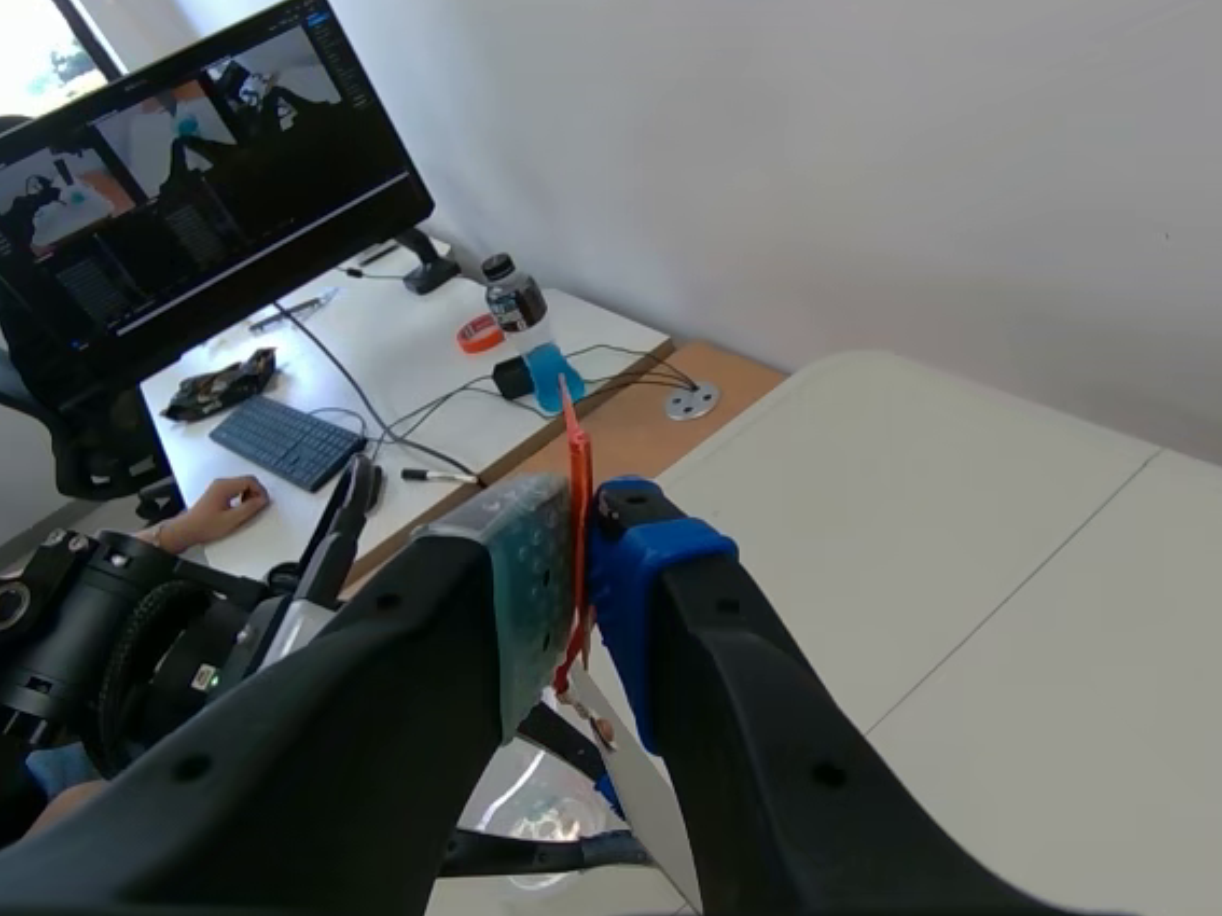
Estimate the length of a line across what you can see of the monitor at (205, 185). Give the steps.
True size ≈ 60.3 cm
Opposite edges: (10, 288), (375, 97)
Size in pixels = sqrt((375 - 10)^2 + (288 - 97)^2) = 412 px
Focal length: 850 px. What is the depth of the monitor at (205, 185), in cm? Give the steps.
Depth = focal length * true size / size in pixels = 850 * 60.3 / 412 = 124.4 cm
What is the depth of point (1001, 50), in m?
0.587
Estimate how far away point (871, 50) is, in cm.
67.5
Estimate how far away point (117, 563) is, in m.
0.268
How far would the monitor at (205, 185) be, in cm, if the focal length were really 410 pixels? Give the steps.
Depth = focal length * true size / size in pixels = 410 * 60.3 / 412 = 60.0 cm
